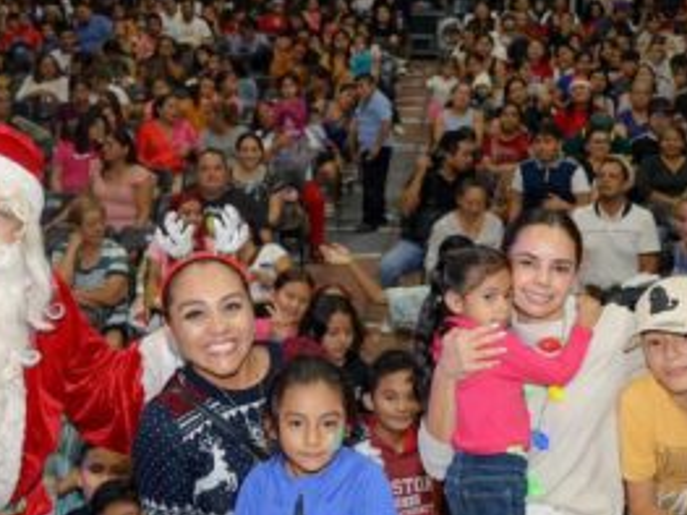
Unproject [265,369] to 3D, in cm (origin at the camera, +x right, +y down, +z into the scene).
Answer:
(-21, 30, 379)

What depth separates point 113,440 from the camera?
13.5 feet

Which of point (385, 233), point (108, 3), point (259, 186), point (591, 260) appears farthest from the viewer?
point (108, 3)

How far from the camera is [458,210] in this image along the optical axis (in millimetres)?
9456

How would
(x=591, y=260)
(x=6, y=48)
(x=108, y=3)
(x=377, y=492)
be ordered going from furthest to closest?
(x=108, y=3)
(x=6, y=48)
(x=591, y=260)
(x=377, y=492)

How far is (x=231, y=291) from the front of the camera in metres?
3.65

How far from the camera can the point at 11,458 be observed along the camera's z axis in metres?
3.78

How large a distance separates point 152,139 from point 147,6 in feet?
29.1

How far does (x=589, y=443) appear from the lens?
12.5 feet

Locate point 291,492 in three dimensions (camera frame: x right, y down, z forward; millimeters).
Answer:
(-128, 575, 3449)

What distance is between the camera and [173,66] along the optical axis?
1568cm

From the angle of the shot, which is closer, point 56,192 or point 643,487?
point 643,487

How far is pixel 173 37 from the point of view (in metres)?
18.9

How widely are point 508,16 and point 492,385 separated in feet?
54.6

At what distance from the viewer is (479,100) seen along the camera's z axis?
44.7 feet

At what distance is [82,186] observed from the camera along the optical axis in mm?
11395

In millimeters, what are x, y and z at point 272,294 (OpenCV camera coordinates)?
(-324, 169, 6501)

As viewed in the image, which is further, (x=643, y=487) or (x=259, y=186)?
(x=259, y=186)

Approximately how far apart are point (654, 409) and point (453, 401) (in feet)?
1.94

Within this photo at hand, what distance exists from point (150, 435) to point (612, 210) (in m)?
5.78

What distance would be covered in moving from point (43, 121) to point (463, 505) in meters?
10.9

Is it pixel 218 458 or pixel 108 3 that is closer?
pixel 218 458

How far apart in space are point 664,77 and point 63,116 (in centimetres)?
674
